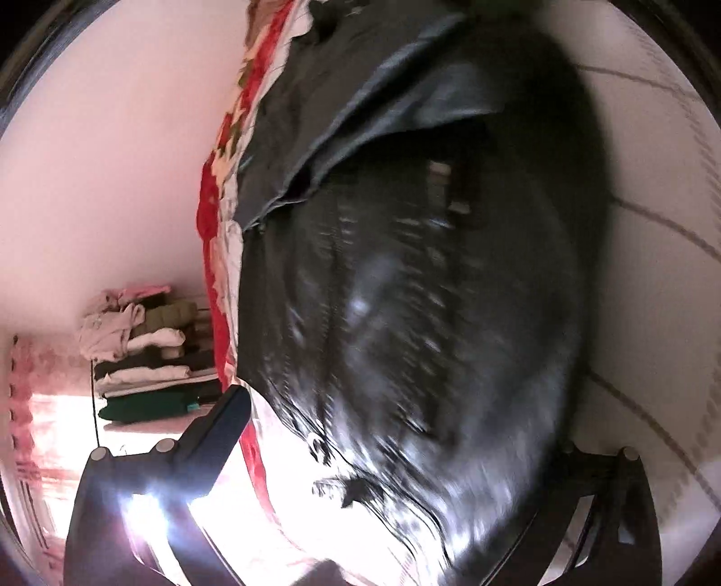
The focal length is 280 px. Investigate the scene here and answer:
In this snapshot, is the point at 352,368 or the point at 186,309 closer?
the point at 352,368

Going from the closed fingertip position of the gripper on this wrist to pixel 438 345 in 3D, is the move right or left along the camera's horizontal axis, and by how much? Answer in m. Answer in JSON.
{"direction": "right", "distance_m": 0.033}

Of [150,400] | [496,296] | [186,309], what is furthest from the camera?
[186,309]

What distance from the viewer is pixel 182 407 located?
3.866ft

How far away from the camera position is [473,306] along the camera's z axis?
4.18 inches

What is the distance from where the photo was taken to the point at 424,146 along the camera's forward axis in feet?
0.384

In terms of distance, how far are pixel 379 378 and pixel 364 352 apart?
0.019 metres

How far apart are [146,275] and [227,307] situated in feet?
4.777

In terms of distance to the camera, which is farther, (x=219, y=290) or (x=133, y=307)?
(x=133, y=307)

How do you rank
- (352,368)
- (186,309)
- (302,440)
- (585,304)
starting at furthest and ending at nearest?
(186,309) > (302,440) > (352,368) > (585,304)

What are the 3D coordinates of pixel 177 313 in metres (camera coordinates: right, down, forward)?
(-1.218, 0.051, 1.483)

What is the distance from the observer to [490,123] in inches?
3.46

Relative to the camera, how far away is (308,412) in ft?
0.779

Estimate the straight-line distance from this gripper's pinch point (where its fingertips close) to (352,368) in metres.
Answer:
0.047

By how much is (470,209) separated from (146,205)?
63.77 inches

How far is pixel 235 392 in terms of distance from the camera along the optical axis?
0.310 ft

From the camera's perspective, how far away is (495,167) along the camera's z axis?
9.1cm

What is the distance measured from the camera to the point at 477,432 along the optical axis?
0.340 feet

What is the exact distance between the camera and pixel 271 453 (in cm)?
37.6

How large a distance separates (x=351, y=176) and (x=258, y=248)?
0.203 meters

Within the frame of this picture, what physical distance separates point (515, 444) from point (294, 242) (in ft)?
0.728

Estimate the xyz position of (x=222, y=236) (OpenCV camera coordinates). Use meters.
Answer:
(-0.358, -0.171, 0.609)

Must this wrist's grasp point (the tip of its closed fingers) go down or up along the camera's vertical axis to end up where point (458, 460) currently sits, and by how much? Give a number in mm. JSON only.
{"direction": "down", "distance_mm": 39}

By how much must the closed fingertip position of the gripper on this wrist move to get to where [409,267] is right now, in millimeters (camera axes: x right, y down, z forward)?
(21, -53, 3)

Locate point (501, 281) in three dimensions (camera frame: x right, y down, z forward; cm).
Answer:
(5.1, -0.9, 9.5)

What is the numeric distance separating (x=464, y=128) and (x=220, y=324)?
728 mm
